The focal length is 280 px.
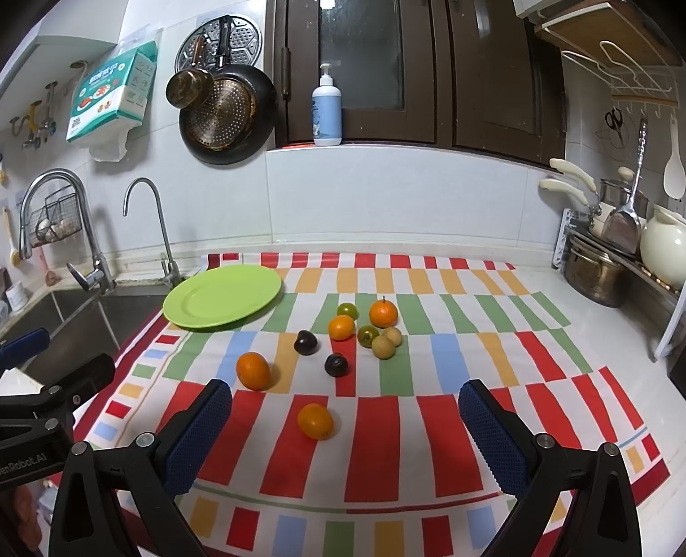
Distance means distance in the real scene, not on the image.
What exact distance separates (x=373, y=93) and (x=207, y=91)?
0.364 meters

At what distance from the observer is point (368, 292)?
0.480 m

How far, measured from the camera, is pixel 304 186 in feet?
1.829

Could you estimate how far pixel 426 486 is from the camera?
17.5cm

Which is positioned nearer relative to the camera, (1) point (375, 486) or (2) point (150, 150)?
(1) point (375, 486)

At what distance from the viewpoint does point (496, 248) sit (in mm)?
584

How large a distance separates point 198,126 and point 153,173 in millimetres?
194

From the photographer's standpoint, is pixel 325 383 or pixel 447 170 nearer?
pixel 325 383

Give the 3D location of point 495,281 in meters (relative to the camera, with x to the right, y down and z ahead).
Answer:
(0.318, 0.002, 0.514)

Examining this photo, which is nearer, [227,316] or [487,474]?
[487,474]

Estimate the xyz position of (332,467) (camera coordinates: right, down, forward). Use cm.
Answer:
(-0.9, 16.2, 19.8)

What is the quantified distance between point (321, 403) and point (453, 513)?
172 millimetres

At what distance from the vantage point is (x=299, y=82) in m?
0.510

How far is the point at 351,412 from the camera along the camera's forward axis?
0.254 meters

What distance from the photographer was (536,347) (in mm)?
323

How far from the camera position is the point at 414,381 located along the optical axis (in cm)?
29.0

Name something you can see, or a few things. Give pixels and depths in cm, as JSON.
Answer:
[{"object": "striped cloth", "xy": [386, 439], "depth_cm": 22.4}, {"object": "green plate", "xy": [221, 296], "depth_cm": 46.9}]

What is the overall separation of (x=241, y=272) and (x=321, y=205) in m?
0.218
